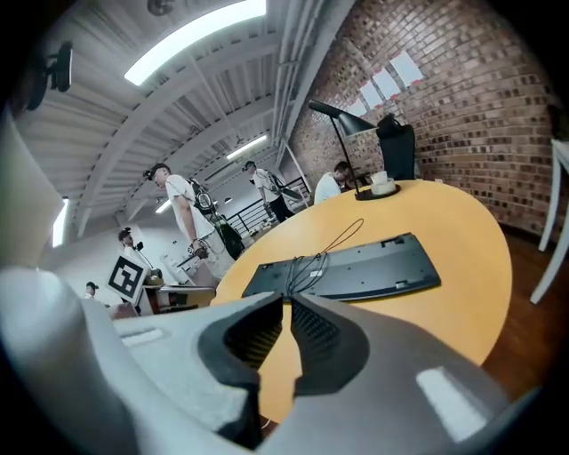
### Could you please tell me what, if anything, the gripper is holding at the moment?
The gripper does not appear to be holding anything.

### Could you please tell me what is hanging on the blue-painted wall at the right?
Papers, but the wall is brick.

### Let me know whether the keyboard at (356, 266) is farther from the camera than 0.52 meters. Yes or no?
No.

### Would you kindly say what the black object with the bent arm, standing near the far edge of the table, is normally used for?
Lighting up a desk or table.

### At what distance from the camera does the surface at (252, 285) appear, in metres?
0.362 meters.

